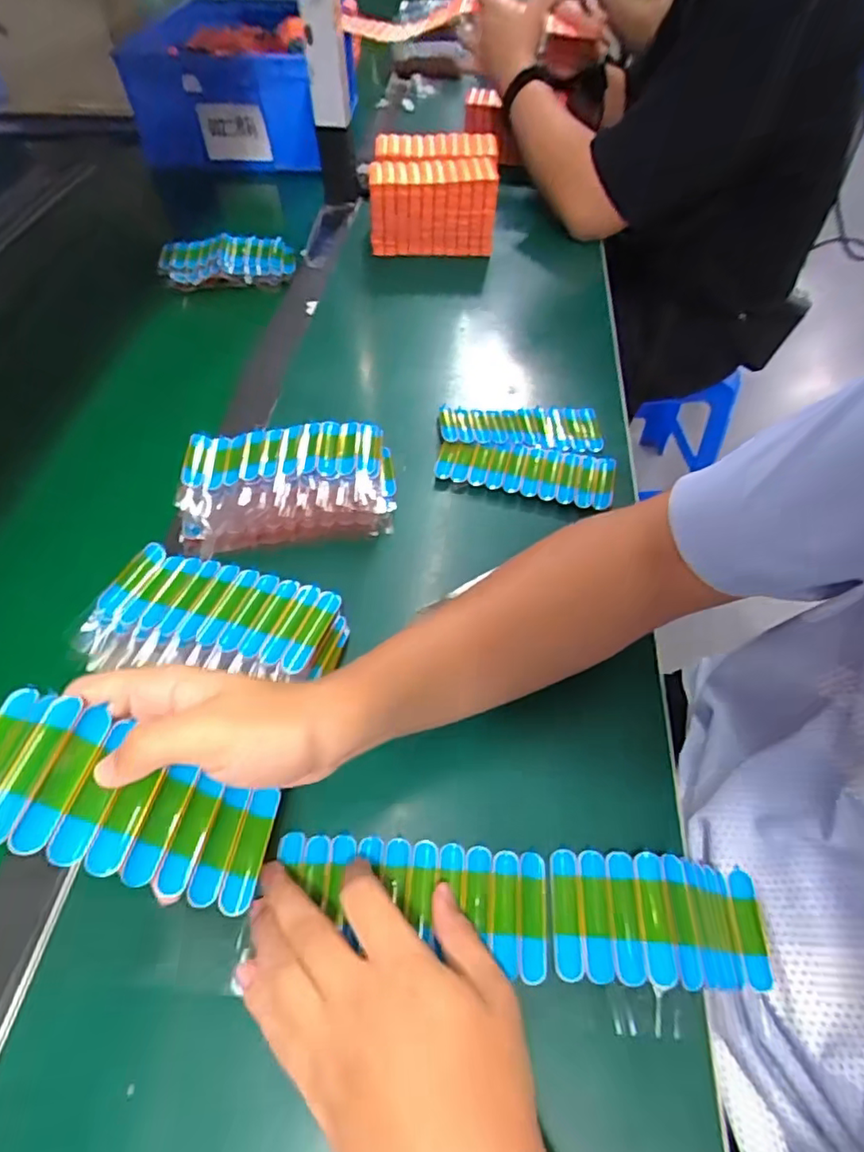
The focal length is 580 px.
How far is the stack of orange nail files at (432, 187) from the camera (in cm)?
77.7
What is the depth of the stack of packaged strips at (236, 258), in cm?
72.1
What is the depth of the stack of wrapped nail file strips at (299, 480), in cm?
47.8
